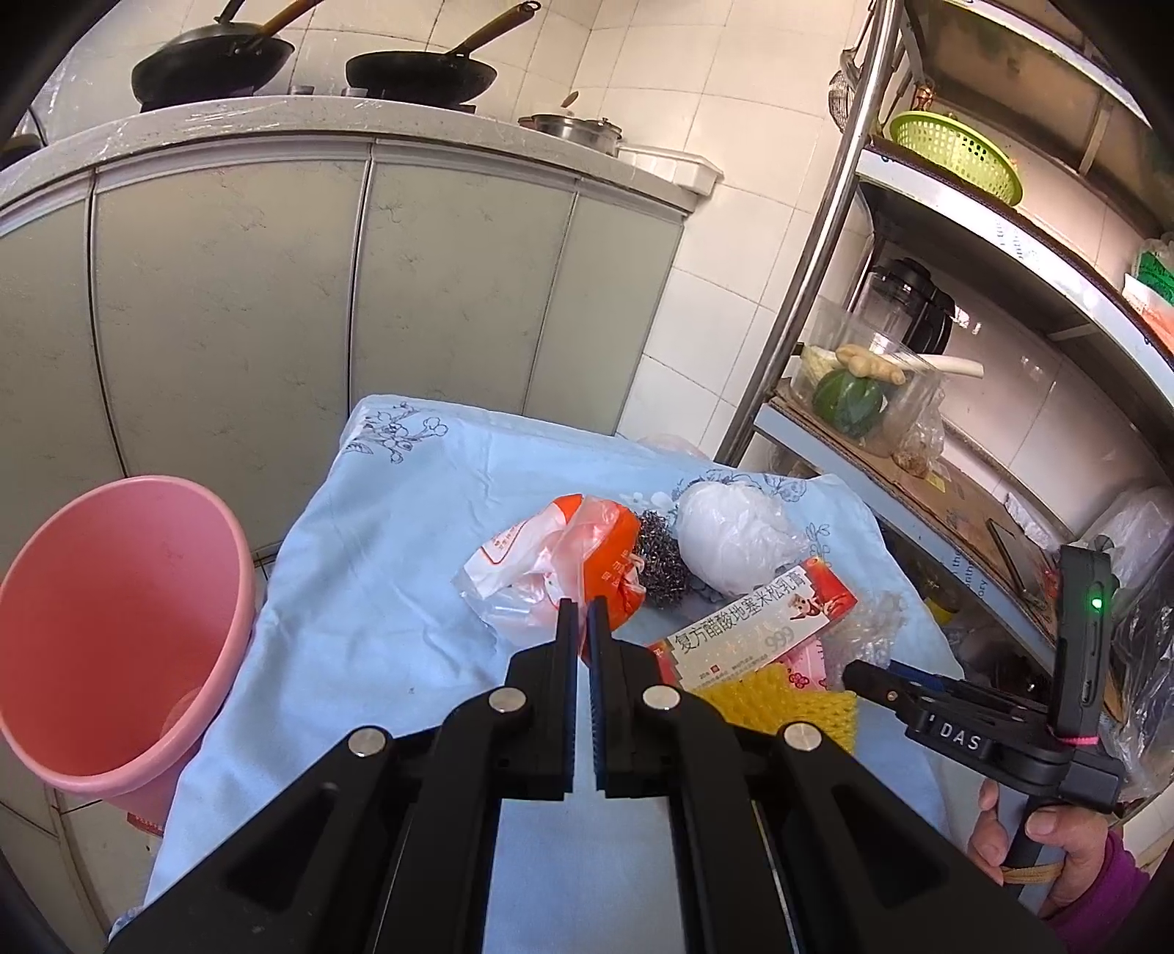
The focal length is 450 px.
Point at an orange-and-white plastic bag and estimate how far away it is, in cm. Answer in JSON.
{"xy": [572, 551], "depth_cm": 13.5}
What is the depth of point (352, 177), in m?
0.428
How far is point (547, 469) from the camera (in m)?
0.346
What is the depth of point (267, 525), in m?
0.647
